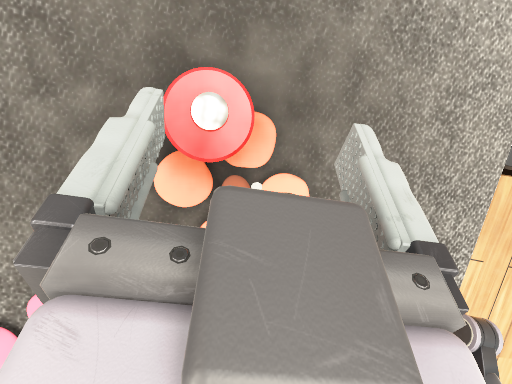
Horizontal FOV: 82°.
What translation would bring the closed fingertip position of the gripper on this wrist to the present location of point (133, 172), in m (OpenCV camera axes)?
(-0.043, 0.026, -0.053)

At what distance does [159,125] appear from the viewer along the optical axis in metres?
0.14

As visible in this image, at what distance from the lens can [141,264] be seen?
0.214 ft

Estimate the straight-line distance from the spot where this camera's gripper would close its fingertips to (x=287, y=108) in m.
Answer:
0.15

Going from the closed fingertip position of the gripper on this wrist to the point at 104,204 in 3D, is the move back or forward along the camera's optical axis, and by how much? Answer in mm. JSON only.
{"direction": "back", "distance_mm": 67}

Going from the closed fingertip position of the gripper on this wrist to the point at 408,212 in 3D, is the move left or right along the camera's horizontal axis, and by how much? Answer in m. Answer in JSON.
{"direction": "right", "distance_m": 0.055}

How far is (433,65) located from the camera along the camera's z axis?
310mm

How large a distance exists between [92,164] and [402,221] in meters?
0.11

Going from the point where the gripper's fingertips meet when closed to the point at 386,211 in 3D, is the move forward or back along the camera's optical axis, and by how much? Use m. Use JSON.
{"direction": "back", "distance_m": 0.047}

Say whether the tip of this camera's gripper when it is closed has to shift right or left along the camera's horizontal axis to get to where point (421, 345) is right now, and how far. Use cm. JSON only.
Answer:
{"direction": "right", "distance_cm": 3.5}

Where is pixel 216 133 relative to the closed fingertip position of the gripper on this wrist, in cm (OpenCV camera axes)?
(-3.2, -1.4, 8.2)

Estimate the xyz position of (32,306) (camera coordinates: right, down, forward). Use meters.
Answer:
(-0.209, 0.107, 0.277)

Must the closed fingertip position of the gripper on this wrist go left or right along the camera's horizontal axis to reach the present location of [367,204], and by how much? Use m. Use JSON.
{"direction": "right", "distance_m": 0.047}

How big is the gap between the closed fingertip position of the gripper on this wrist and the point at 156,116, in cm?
5.1

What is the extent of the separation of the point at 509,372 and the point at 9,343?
201.8 cm

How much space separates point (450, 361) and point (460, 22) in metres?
0.36

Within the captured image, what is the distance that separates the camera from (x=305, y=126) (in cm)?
29.9

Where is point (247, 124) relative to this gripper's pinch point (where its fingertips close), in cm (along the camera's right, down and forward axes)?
(-0.7, -2.2, 8.4)

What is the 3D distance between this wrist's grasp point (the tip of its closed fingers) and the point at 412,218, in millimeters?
85

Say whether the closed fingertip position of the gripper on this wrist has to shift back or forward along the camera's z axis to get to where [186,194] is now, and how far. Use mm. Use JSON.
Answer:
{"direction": "forward", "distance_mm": 125}
